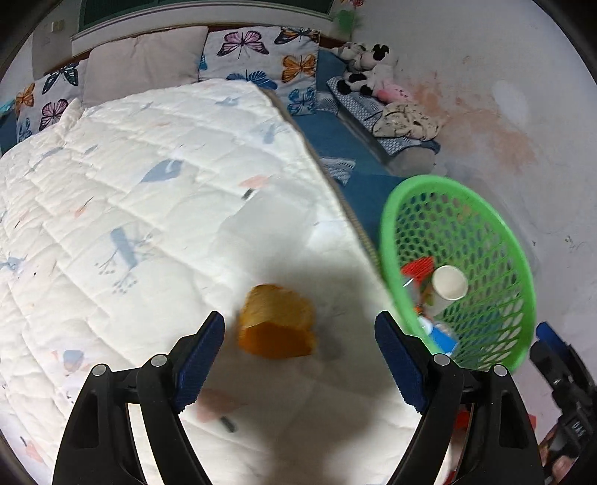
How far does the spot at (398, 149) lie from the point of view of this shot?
765 mm
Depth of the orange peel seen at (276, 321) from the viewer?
122 mm
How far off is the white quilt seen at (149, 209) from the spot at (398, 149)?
871 mm
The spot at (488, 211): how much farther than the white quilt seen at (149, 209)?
85 mm
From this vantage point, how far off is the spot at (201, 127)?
251 mm
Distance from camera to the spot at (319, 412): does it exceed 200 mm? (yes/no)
No
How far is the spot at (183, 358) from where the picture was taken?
72 mm
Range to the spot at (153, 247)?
153 mm
